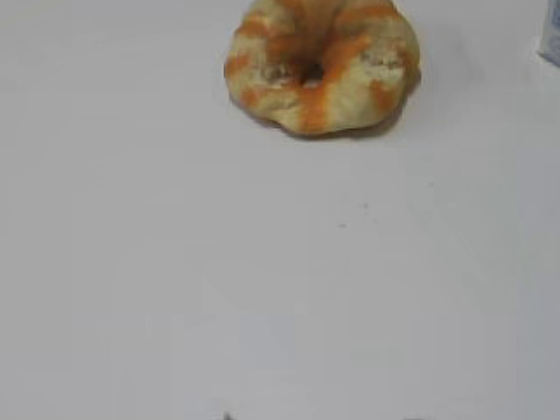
Which is the more faraway one, point (286,110) or point (328,318)? Reply in plain English.

Checking point (286,110) against point (328,318), the farther from the camera turns out to be point (286,110).

Tell me the distance between the camera and point (462,219). Reply in plain English.

The camera is separated from point (462,219) by 40.2 cm.

how far is it point (286,110) to point (462,219)
Reply in plain English.

The Euclidean distance from point (286,110) to point (462,219) measures 10.4 cm.

distance camera point (47,28)
Reply in plain English.

In camera coordinates, point (47,28) has a depth of 50.8 cm.

Which of these two is further from the camera: point (432,400), point (92,223)? Reply in plain English.

Of point (432,400) and point (92,223), the more distant from the viewpoint is point (92,223).

